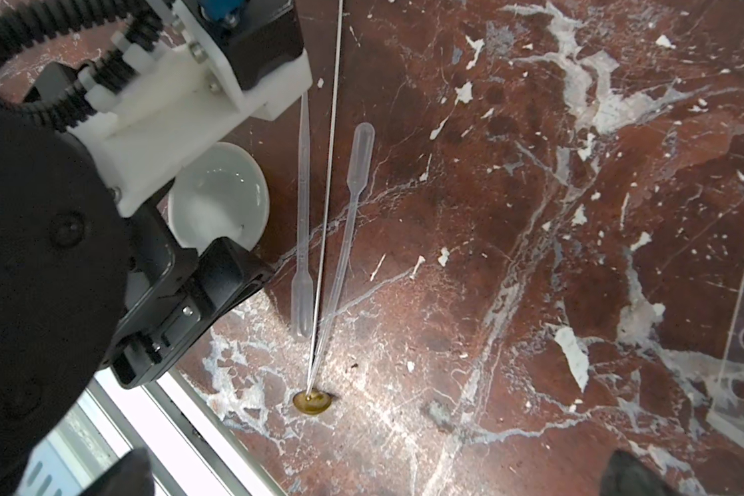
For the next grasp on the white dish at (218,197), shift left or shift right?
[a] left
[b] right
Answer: a
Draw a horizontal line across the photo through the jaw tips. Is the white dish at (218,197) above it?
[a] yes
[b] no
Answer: a
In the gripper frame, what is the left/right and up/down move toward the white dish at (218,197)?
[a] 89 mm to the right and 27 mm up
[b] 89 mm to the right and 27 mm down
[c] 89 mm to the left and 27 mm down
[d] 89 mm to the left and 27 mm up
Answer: c
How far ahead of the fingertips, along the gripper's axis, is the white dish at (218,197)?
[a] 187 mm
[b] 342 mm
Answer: a
